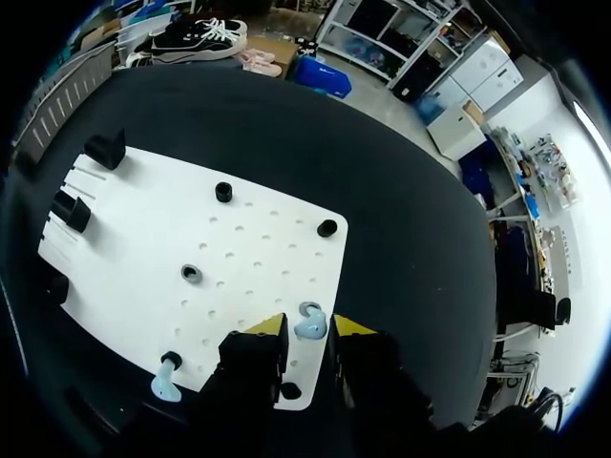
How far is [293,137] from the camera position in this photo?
184 millimetres

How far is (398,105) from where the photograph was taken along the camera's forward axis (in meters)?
1.957

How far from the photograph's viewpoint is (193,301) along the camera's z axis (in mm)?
109

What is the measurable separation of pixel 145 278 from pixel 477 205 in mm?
526

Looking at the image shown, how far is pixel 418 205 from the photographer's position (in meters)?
0.221

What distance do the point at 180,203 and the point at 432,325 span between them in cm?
26.5

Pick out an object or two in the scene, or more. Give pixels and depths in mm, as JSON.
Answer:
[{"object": "pale-blue earbud", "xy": [309, 321], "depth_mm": 97}]

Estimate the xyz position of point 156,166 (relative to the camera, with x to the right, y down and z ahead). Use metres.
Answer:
(-0.126, -0.060, 0.122)

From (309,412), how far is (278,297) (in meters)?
0.099

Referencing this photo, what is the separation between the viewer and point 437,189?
0.255 metres

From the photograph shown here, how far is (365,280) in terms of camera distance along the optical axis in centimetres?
16.4

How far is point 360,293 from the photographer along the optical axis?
159mm

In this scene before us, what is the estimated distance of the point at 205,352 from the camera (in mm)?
102

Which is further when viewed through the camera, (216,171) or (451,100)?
(451,100)

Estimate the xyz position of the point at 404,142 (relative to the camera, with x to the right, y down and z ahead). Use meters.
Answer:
(0.146, -0.150, 0.260)

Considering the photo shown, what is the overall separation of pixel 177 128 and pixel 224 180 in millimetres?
93

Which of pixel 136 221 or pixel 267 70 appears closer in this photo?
pixel 136 221
